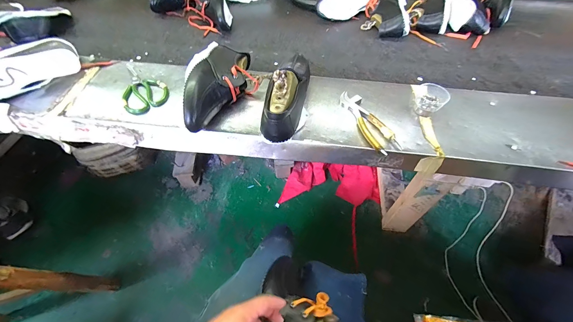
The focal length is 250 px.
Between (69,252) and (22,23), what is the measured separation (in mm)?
877

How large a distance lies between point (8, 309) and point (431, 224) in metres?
1.651

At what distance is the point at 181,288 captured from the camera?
973 mm

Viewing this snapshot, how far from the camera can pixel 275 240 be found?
1.979 feet

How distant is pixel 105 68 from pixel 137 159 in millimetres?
632

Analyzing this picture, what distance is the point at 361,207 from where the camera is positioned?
1.136 m

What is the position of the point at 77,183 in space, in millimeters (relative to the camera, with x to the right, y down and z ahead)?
(-949, 102, 1155)

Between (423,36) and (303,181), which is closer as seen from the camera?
(423,36)

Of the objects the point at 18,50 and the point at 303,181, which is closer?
the point at 18,50

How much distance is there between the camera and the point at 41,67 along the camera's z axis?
601mm

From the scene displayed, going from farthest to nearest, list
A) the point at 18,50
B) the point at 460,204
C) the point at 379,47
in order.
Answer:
the point at 460,204 > the point at 379,47 > the point at 18,50

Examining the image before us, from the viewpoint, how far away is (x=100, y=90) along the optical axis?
61.4 cm

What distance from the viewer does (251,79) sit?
0.577 meters

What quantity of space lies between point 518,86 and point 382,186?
566 millimetres

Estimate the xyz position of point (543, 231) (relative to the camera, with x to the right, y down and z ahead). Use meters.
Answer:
(0.979, 0.267, 0.967)

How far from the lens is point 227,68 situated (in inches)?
21.73

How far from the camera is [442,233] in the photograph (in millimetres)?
1038

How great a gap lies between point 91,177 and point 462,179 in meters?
1.472

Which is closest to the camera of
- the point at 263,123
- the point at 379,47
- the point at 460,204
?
the point at 263,123

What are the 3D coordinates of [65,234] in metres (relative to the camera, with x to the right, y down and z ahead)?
(-0.957, 0.320, 1.102)

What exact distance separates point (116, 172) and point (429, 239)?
4.632ft

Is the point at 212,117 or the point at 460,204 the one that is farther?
the point at 460,204

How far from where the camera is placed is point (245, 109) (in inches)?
22.94
